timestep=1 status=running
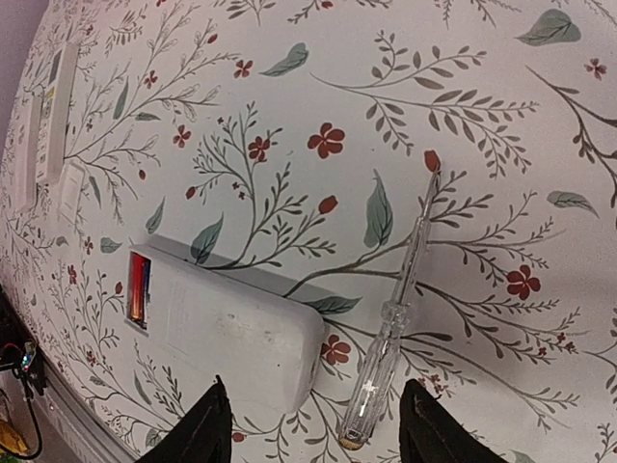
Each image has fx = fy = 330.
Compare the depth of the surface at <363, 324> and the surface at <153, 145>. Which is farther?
the surface at <153, 145>
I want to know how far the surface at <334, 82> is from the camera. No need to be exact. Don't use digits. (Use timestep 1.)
fourteen centimetres
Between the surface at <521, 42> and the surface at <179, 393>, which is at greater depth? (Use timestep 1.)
the surface at <179, 393>
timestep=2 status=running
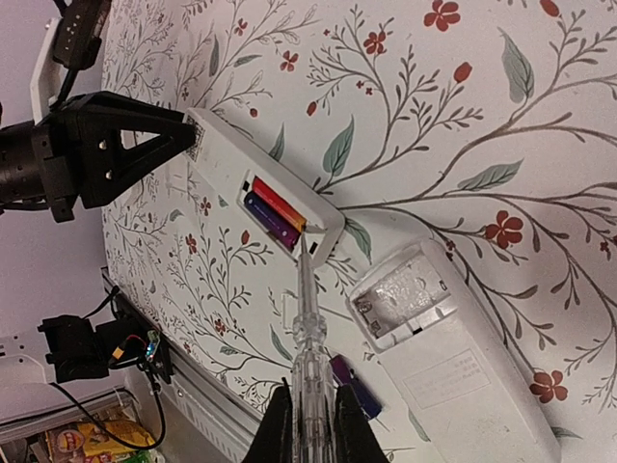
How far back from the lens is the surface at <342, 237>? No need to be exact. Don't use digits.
seventeen centimetres
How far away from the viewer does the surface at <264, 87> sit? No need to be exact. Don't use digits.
nineteen centimetres
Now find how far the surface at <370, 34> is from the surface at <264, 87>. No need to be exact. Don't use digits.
eight centimetres
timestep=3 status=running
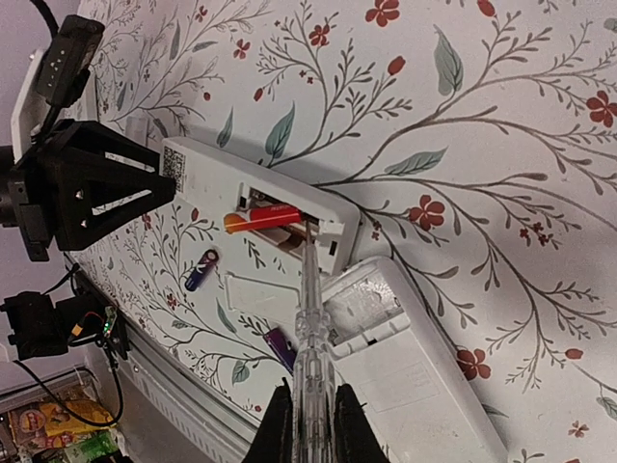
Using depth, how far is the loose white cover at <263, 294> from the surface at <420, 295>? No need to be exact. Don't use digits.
ten centimetres
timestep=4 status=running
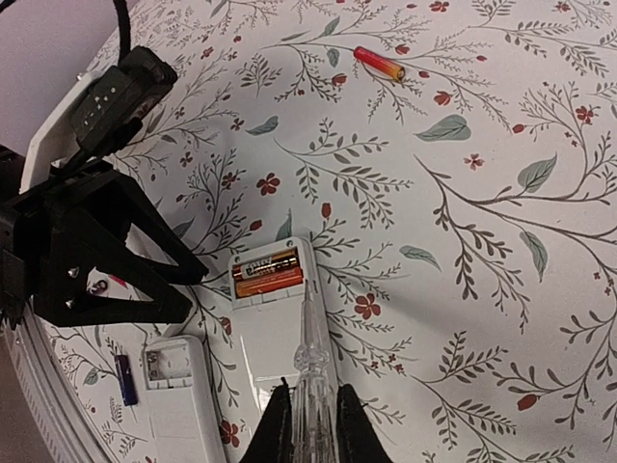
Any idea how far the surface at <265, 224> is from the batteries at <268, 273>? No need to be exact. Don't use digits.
four centimetres
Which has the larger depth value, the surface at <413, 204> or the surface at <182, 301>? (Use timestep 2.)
the surface at <182, 301>
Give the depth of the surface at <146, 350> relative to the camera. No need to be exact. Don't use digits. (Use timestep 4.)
twenty-one centimetres
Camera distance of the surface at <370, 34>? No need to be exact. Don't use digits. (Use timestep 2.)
fourteen centimetres
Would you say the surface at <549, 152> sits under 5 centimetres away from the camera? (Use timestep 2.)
nope
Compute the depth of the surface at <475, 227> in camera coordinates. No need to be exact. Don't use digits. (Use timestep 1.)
twelve centimetres
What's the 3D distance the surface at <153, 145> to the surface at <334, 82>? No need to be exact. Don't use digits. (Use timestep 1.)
twelve centimetres
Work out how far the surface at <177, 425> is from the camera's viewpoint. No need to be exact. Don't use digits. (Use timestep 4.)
eighteen centimetres
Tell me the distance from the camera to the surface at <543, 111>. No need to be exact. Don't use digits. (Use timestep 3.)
ten centimetres
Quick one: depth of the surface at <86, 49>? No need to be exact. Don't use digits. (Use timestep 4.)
forty-nine centimetres
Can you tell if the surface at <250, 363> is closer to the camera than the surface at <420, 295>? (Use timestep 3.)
nope
